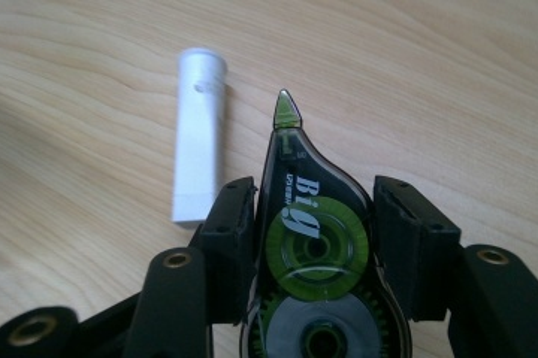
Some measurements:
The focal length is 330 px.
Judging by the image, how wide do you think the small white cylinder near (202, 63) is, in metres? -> ~0.019m
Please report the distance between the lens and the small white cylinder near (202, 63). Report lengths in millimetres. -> ~163mm
